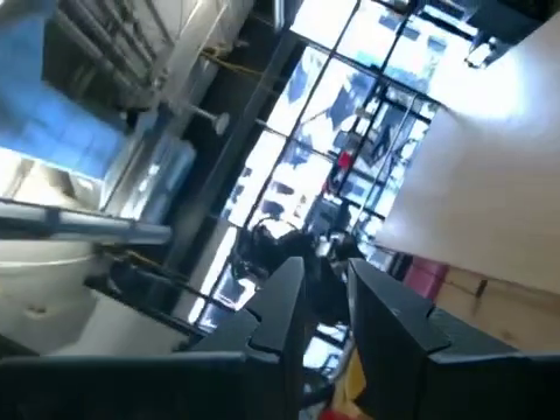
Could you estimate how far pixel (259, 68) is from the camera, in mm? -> 4366 mm
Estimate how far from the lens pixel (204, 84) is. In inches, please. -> 169.2 in
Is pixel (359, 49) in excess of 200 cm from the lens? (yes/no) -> yes
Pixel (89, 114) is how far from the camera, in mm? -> 2895 mm
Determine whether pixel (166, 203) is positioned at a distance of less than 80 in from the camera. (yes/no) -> no
